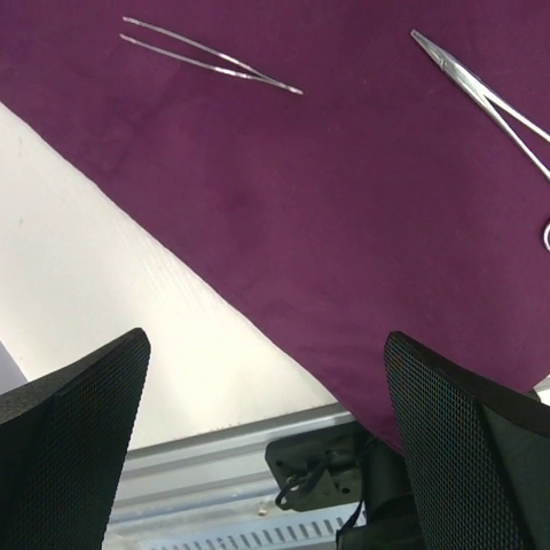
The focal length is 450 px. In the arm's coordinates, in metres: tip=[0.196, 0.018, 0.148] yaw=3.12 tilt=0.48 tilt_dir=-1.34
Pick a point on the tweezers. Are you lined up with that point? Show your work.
Tweezers: pixel (252, 75)
Going straight down, the gripper lands at: (296, 225)
Error right in the image ≈ -0.027 m
Error up in the image ≈ 0.084 m
Image right, in the arm's axes = (cos(yaw), sin(yaw)) = (cos(3.12), sin(3.12)) = (-1.000, 0.022)
Image up, in the arm's axes = (-sin(yaw), cos(yaw)) = (-0.022, -1.000)
Move = error right * image right + error up * image up = -0.027 * (-1.000, 0.022) + 0.084 * (-0.022, -1.000) = (0.025, -0.085) m
Goal = tip + move = (0.196, 0.018) + (0.025, -0.085) = (0.221, -0.067) m
Distance to move = sqrt(0.025^2 + (-0.085)^2) = 0.089 m
Lined up (within 0.02 m)? 0.089 >= 0.02, so no
